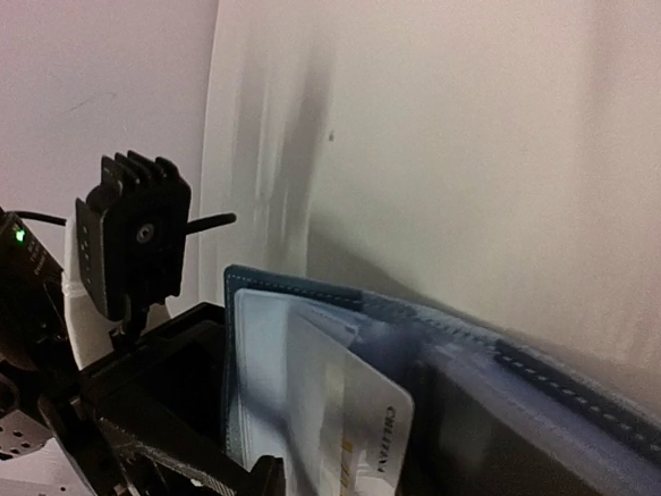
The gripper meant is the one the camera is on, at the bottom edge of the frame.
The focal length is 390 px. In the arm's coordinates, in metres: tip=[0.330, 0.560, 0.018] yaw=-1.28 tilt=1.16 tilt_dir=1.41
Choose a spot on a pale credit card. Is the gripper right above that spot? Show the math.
Pale credit card: at (361, 431)
Spot straight below the gripper: (395, 452)
Gap right in the picture ~ 0.012 m (measured in the arm's xy plane; from this camera angle, the point appears left of the landing spot)
Gap up in the picture ~ 0.016 m
Picture right, in the arm's axes = (cos(yaw), sin(yaw)) = (cos(-1.28), sin(-1.28)) = (0.287, -0.958)
Picture up, in the arm's axes = (-sin(yaw), cos(yaw)) = (0.958, 0.287)
Move = gap right * picture right + gap up * picture up = 0.012 * (0.287, -0.958) + 0.016 * (0.958, 0.287) = (0.019, -0.007) m
Target = tip + move = (0.330, 0.560) + (0.019, -0.007) = (0.349, 0.553) m
Length of the move = sqrt(0.019**2 + (-0.007)**2) = 0.02025 m
Lined up (within 0.02 m)? 0.02025 >= 0.02, so no
